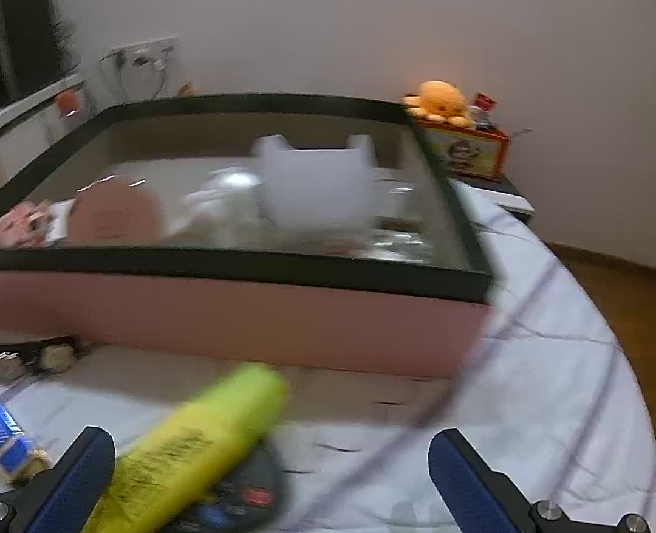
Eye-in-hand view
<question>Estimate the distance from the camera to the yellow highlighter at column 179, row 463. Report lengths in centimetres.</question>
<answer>9.6 cm</answer>
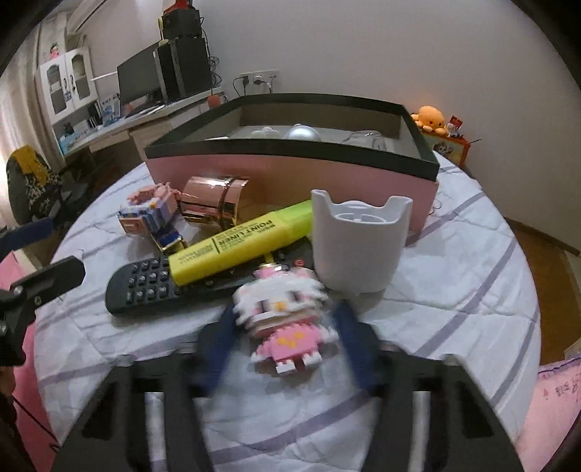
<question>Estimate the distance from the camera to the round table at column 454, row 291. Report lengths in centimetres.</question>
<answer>11.4 cm</answer>
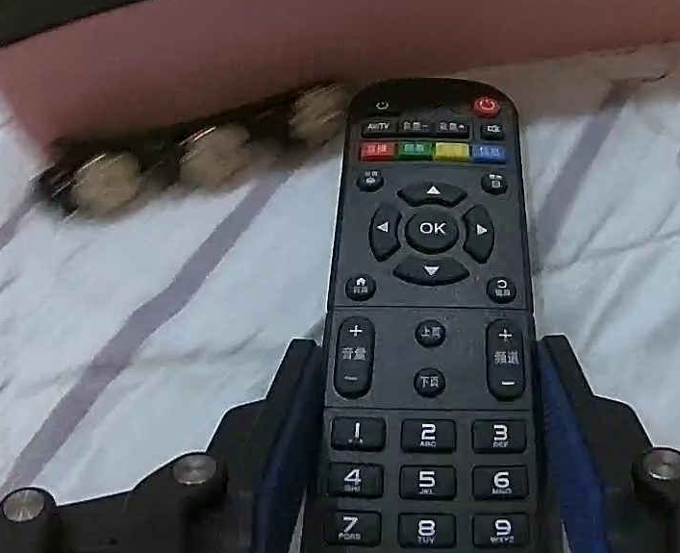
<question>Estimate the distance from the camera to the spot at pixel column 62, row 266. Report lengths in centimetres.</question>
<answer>14.8 cm</answer>
